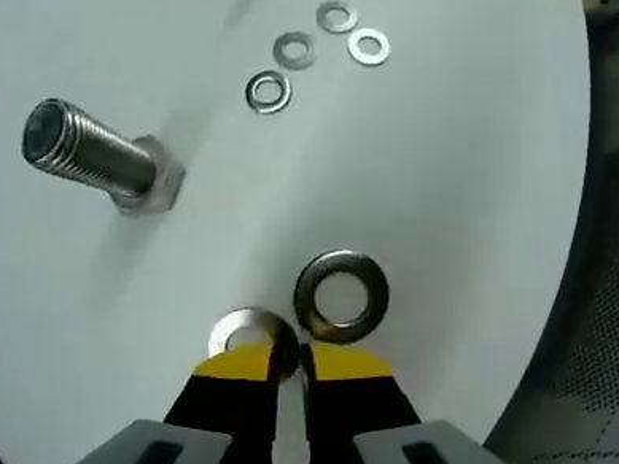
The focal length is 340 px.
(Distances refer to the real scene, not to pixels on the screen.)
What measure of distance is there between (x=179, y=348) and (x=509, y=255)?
0.495ft

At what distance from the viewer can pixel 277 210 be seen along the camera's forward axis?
0.436ft

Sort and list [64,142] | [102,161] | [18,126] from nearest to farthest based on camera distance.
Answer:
[64,142]
[102,161]
[18,126]

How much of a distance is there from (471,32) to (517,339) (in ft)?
0.505

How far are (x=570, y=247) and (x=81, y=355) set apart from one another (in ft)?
0.814

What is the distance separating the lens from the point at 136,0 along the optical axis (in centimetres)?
13.4

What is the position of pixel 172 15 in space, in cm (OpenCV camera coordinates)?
(-6.9, -10.9, 13.4)

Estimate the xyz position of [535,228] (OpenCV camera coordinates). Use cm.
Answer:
(10.8, 0.1, 13.4)

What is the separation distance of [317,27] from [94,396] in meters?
0.212

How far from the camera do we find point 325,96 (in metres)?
0.135

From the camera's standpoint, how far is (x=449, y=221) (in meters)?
0.134

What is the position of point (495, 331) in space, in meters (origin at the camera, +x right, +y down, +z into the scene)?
(0.085, 0.047, 0.133)

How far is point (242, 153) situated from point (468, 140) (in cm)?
10.0

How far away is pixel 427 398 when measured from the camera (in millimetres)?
132

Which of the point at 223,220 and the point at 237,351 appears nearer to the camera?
the point at 237,351

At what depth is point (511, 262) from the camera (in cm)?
13.4

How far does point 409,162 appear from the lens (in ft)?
0.441

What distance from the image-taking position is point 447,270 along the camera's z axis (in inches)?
5.24

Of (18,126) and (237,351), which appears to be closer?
(237,351)

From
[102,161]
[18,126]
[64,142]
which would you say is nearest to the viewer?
[64,142]

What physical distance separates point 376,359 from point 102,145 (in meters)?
0.104

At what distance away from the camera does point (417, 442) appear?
0.061 metres

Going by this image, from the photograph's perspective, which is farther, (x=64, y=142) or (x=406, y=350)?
(x=406, y=350)
